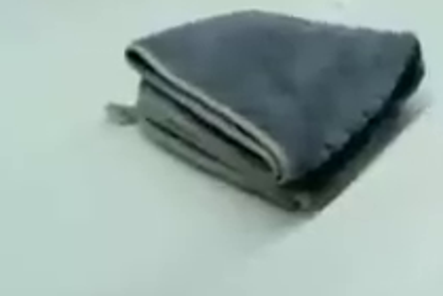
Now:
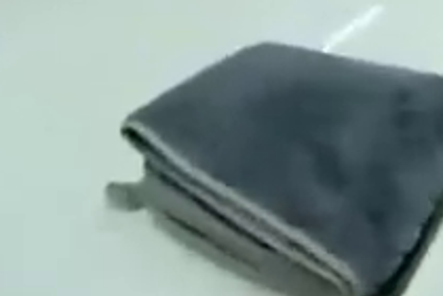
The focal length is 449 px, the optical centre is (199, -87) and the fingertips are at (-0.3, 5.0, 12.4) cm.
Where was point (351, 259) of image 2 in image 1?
[285, 145]
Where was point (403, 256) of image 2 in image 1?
[332, 152]
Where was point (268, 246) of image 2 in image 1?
[225, 135]
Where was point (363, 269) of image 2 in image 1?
[294, 154]
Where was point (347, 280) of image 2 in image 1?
[278, 159]
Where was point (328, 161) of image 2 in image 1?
[281, 80]
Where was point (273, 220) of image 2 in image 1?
[230, 114]
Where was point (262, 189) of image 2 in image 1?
[227, 93]
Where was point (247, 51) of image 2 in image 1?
[237, 14]
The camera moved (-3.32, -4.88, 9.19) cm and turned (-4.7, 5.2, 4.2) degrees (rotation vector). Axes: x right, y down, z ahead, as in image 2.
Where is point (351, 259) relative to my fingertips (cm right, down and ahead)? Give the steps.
Same point in image 1: (285, 145)
Lens distortion: too large to triangulate
Depth ≈ 15.0 cm
Right of the camera ≈ 6.9 cm
Down from the camera ≈ 15.8 cm
Offset = (right, down, depth) - fingertips = (6.9, 15.8, 15.0) - (-0.3, 5.0, 12.4) = (7.2, 10.8, 2.6) cm
If I closed now, would that point be between the fingertips? no
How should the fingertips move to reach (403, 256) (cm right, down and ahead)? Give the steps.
Same point in image 1: (332, 152)
Lens distortion: too large to triangulate
Depth ≈ 14.8 cm
Right of the camera ≈ 9.6 cm
Down from the camera ≈ 16.2 cm
Offset = (right, down, depth) - fingertips = (9.6, 16.2, 14.8) - (-0.3, 5.0, 12.4) = (9.9, 11.2, 2.4) cm
If I closed now, would that point be between the fingertips? no
